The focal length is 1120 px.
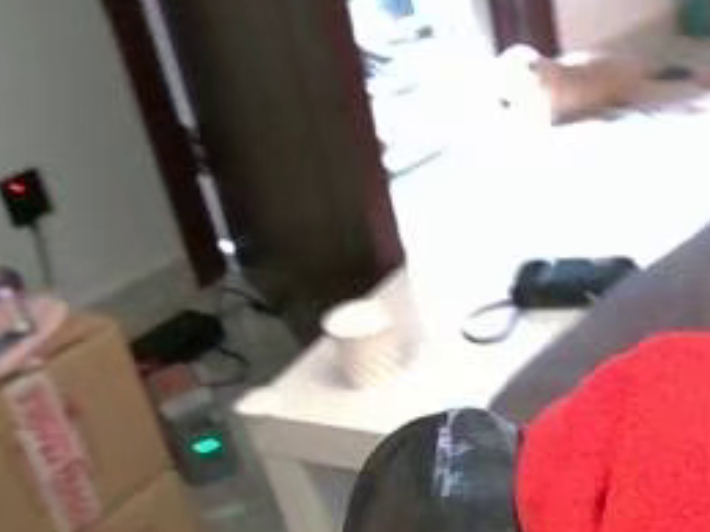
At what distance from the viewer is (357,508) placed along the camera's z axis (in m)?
0.078

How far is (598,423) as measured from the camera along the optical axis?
0.069m

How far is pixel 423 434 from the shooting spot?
80mm

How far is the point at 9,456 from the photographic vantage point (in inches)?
39.53

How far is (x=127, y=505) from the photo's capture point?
1.086 m

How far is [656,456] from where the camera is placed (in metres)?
0.063

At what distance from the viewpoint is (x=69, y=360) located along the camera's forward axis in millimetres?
1037
